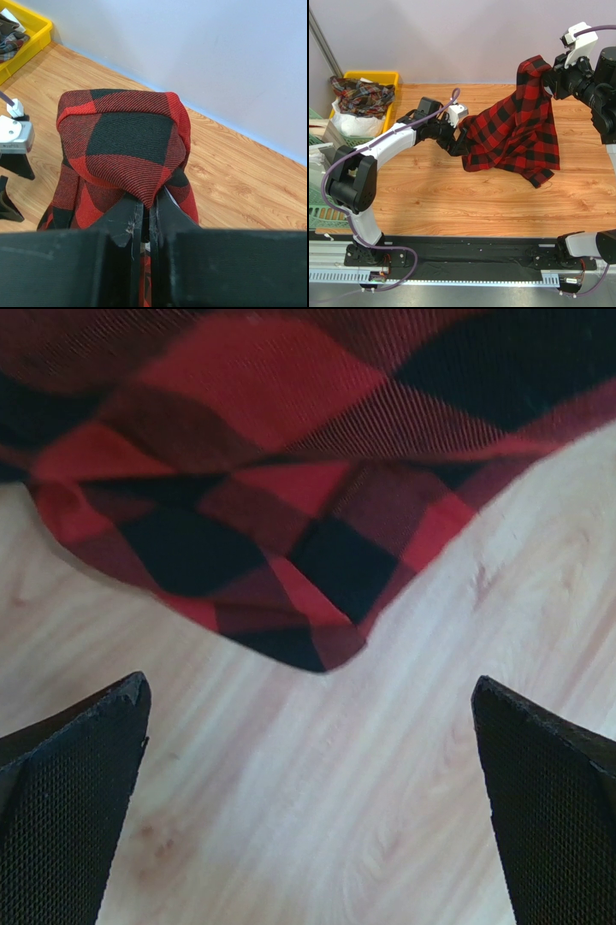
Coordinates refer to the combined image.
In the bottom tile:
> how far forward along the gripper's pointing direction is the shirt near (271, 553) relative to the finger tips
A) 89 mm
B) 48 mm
A
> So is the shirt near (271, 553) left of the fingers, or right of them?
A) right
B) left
B
